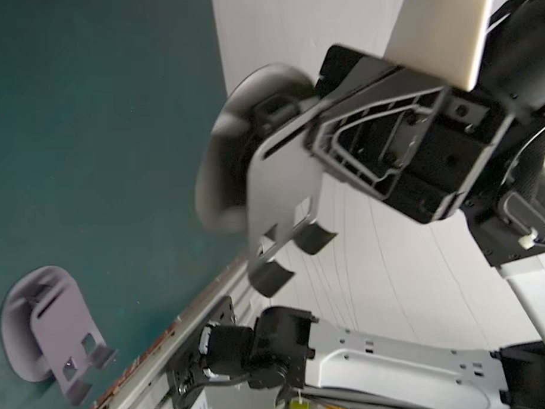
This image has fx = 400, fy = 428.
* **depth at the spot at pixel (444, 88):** 0.22 m.
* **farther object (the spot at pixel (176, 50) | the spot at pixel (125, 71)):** The spot at pixel (176, 50).
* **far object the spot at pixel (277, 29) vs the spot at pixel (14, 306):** The spot at pixel (277, 29).
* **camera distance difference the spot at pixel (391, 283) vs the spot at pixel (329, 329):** 0.28 m.
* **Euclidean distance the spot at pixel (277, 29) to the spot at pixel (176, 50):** 0.25 m.
